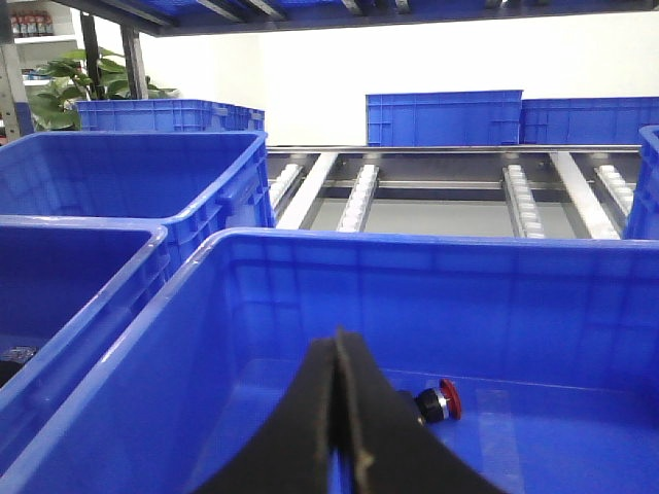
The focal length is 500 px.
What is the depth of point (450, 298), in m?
0.458
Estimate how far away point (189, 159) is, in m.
0.801
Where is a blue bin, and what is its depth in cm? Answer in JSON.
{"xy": [209, 196], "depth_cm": 56.2}
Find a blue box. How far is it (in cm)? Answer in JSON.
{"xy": [479, 117], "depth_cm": 123.9}
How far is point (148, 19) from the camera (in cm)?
184.3
